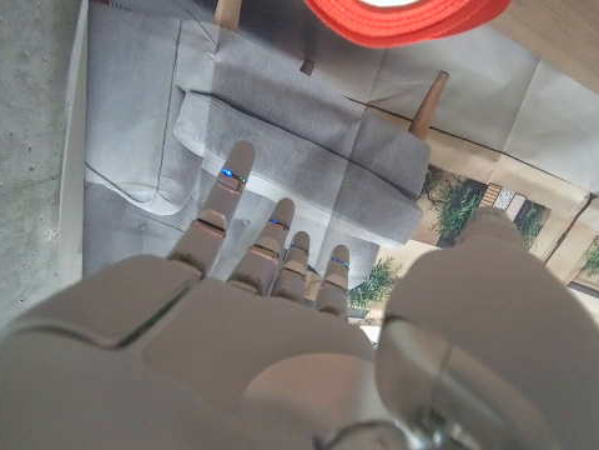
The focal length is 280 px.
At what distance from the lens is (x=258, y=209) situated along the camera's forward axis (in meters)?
0.523

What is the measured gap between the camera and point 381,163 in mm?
463

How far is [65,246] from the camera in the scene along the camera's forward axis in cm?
64.5

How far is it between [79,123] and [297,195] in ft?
1.370

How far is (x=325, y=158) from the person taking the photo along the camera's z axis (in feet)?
1.572

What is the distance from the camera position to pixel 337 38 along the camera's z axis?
0.422m

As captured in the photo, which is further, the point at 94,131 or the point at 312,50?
the point at 94,131

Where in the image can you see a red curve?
(406,15)

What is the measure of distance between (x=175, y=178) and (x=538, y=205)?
66.6 cm

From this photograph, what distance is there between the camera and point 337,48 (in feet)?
1.403

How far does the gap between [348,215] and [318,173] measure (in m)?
0.087

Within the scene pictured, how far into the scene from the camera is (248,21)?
0.435m

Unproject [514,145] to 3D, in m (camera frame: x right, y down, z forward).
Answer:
(0.360, -0.122, 0.431)

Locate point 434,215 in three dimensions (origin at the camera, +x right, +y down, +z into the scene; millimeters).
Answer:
(242, -15, 470)

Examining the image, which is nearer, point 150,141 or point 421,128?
point 421,128

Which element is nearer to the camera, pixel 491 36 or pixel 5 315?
pixel 491 36

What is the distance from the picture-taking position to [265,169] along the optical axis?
49.6cm

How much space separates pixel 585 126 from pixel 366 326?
50.8 centimetres
